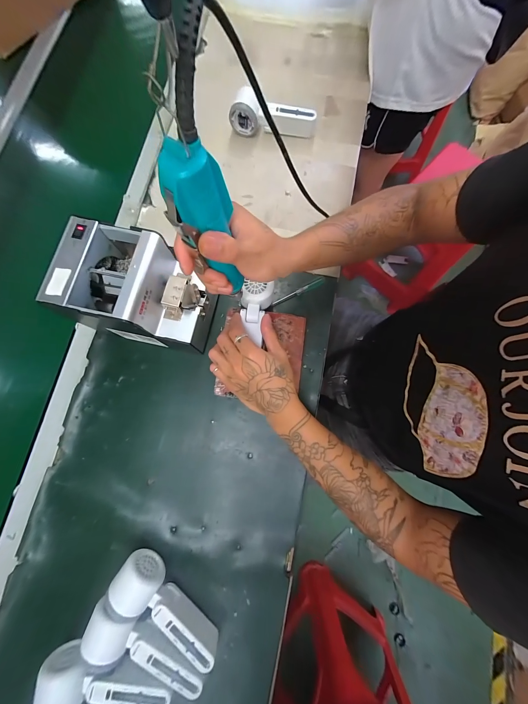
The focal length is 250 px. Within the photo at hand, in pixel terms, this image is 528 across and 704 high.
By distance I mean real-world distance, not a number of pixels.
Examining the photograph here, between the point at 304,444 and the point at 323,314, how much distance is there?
0.234 m

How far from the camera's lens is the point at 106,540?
0.374 m

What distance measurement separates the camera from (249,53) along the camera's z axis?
0.559 metres

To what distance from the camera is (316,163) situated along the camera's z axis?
0.510m

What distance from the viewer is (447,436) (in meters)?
0.264

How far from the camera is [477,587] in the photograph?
224 millimetres

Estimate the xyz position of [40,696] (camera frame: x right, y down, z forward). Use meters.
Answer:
(-0.267, 0.412, 0.296)

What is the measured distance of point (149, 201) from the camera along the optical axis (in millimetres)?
496

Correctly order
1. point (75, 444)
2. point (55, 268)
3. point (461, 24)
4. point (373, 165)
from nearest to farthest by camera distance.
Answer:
point (55, 268) < point (75, 444) < point (461, 24) < point (373, 165)

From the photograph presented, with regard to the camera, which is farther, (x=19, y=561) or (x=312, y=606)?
(x=312, y=606)

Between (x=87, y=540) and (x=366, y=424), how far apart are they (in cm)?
49.6

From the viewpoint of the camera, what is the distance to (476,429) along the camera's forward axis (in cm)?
23.3

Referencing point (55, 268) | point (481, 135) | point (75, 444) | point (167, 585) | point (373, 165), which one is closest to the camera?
point (55, 268)

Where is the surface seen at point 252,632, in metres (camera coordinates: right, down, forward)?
(-0.016, 0.396, 0.349)

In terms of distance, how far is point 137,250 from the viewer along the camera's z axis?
314mm

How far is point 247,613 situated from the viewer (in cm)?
35.2

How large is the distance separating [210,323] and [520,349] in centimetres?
38.8

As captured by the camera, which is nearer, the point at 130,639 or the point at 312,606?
the point at 130,639

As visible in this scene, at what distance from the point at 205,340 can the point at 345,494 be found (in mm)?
312

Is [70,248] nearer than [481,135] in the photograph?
Yes

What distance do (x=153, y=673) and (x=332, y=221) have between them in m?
0.620

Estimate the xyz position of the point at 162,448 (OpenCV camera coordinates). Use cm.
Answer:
(-16.6, 15.8, 40.5)

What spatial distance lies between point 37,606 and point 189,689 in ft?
0.832
